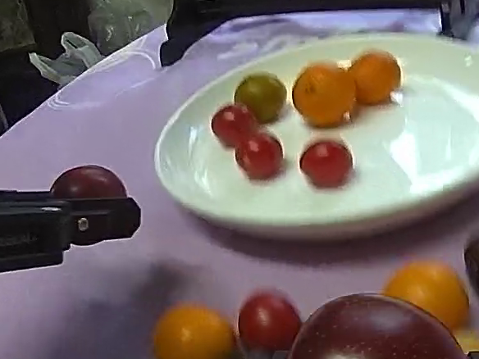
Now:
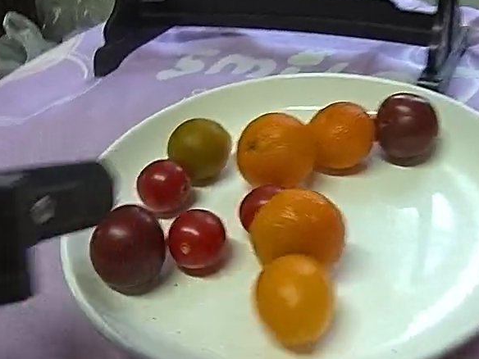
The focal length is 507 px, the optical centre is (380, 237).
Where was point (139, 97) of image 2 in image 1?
[206, 71]
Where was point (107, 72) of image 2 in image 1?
[173, 61]
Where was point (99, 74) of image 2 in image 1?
[166, 63]
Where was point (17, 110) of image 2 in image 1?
[97, 95]
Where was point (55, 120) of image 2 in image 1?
[133, 97]
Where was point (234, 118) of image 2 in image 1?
[287, 72]
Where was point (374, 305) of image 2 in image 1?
[401, 183]
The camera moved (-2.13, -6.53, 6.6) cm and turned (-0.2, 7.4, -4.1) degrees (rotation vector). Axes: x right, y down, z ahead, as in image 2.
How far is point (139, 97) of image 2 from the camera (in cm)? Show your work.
In image 1: (206, 71)
Lens distortion: too large to triangulate
Depth ≈ 39.0 cm
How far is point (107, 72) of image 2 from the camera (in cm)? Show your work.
In image 1: (173, 61)
Lens distortion: too large to triangulate
Depth ≈ 45.5 cm
